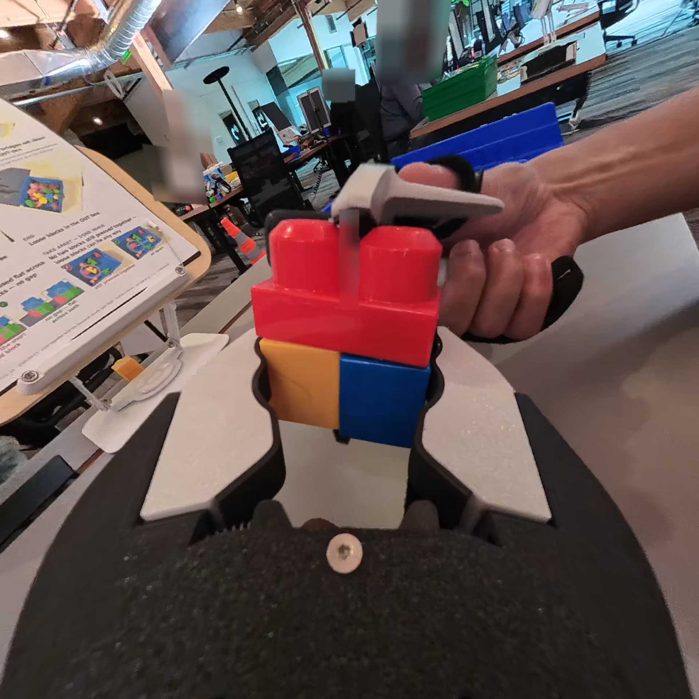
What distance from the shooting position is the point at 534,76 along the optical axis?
3.945 feet

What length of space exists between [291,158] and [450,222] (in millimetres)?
3688

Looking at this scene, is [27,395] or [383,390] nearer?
[383,390]

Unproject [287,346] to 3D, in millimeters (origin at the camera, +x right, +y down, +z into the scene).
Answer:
(-22, -1, 105)

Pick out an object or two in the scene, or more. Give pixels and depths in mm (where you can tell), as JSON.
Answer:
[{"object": "red block", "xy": [346, 302]}, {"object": "yellow block", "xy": [302, 382], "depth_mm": 111}]

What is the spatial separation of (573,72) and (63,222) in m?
1.64

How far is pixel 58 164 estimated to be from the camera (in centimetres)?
37.5

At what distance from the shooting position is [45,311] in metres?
0.32

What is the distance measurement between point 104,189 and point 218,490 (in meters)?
0.51

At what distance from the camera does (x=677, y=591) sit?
12.6 centimetres

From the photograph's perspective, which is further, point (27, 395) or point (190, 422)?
point (27, 395)

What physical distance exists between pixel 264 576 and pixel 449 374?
0.239 ft

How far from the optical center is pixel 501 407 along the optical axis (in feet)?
0.27

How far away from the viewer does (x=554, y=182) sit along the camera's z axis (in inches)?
6.96

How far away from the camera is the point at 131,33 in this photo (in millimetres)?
3787

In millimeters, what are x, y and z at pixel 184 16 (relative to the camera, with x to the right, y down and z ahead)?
(-2231, -4513, 3971)

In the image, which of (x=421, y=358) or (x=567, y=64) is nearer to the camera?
(x=421, y=358)

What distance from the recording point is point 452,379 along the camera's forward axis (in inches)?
3.66
